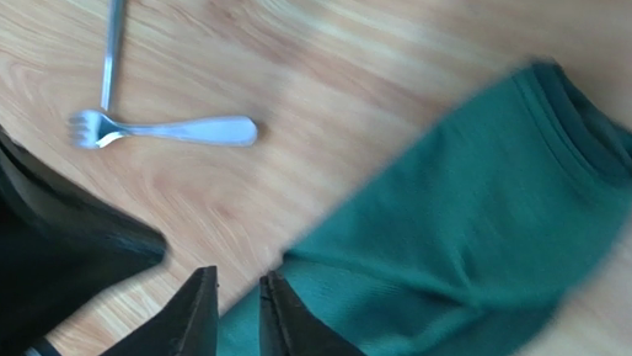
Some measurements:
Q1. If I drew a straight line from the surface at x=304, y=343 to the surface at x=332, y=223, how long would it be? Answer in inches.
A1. My estimate is 6.1 inches.

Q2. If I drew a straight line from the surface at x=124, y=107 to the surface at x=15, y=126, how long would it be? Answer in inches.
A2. My estimate is 4.9 inches.

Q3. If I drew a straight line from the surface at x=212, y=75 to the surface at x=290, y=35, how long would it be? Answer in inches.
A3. My estimate is 2.1 inches.

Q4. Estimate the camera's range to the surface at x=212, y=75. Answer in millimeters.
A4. 300 millimeters.

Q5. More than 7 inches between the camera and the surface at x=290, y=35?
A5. yes

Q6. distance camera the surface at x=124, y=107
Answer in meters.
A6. It's roughly 0.333 meters from the lens.

